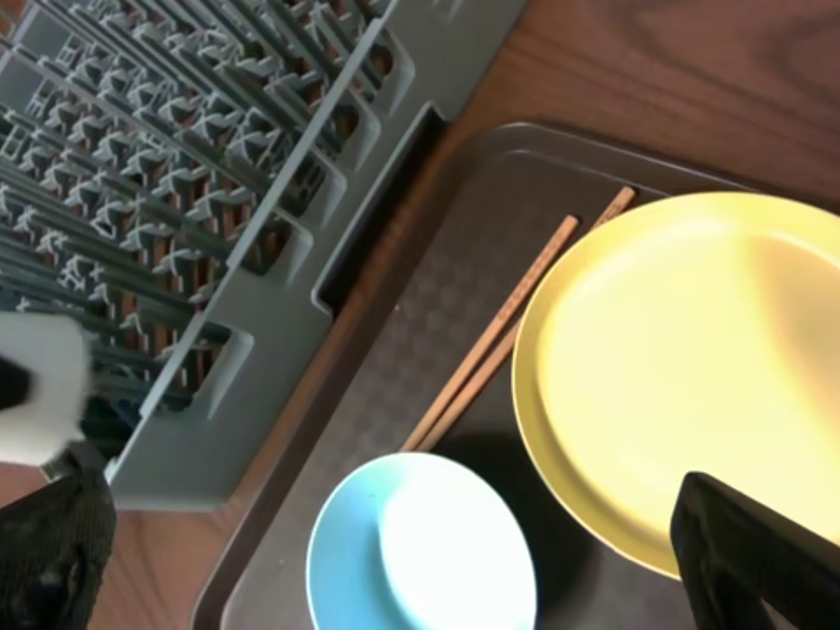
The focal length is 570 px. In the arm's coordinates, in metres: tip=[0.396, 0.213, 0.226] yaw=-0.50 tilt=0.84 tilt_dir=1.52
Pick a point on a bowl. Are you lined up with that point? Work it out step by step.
Bowl: at (419, 553)
Spot straight below the gripper: (577, 504)
Offset right in the image ≈ -0.089 m
Offset up in the image ≈ -0.027 m
Image right, in the arm's axes = (cos(yaw), sin(yaw)) = (cos(-0.50), sin(-0.50)) = (0.878, -0.479)
Image up, in the arm's axes = (-sin(yaw), cos(yaw)) = (0.479, 0.878)
Move = offset right × image right + offset up × image up = -0.089 × (0.878, -0.479) + (-0.027) × (0.479, 0.878) = (-0.091, 0.019) m
Goal = tip + move = (0.396, 0.213) + (-0.091, 0.019) = (0.305, 0.232) m
Distance to move = √((-0.091)² + 0.019²) = 0.093 m
Lined up (within 0.02 m)? 0.093 ≥ 0.02, so no
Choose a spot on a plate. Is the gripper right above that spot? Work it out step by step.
Plate: at (734, 343)
Spot straight below the gripper: (577, 504)
Offset right in the image ≈ 0.080 m
Offset up in the image ≈ 0.076 m
Image right, in the arm's axes = (cos(yaw), sin(yaw)) = (cos(-0.50), sin(-0.50)) = (0.878, -0.479)
Image up, in the arm's axes = (-sin(yaw), cos(yaw)) = (0.479, 0.878)
Move = offset right × image right + offset up × image up = 0.080 × (0.878, -0.479) + 0.076 × (0.479, 0.878) = (0.107, 0.028) m
Goal = tip + move = (0.396, 0.213) + (0.107, 0.028) = (0.503, 0.241) m
Distance to move = √(0.107² + 0.028²) = 0.111 m
Lined up (within 0.02 m)? 0.111 ≥ 0.02, so no
